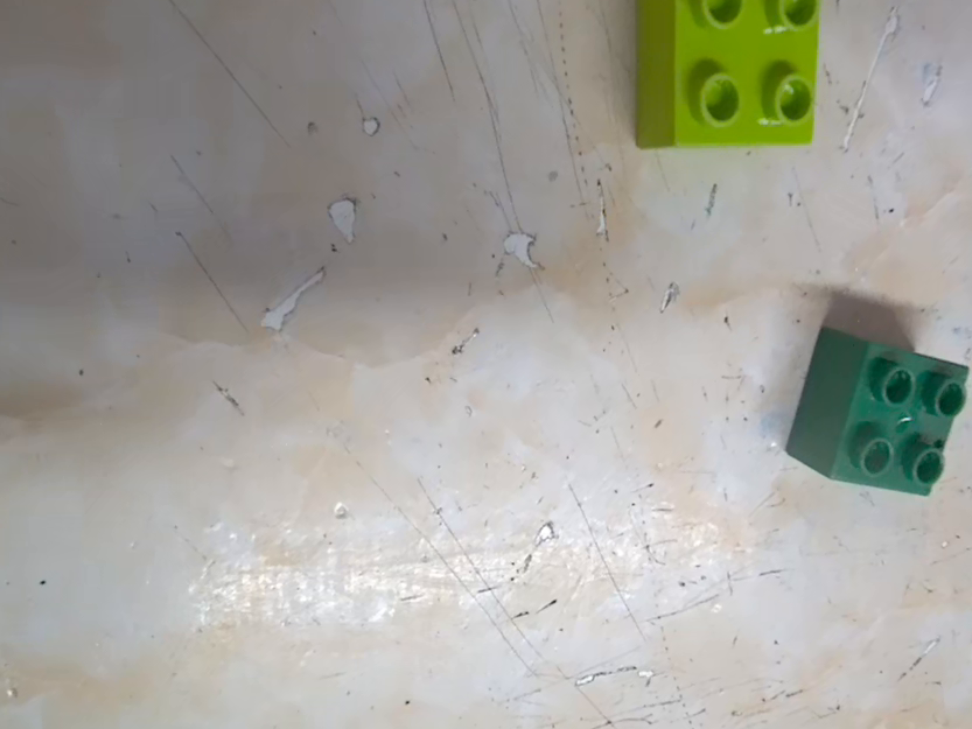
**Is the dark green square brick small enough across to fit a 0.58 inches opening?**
No.

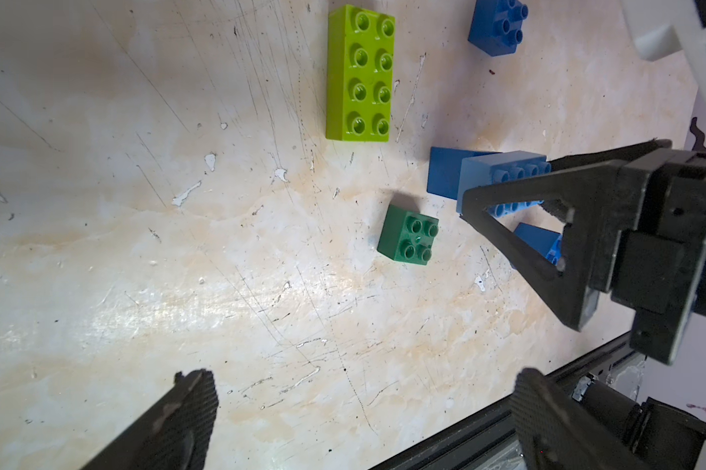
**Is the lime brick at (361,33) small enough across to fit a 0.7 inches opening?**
No.

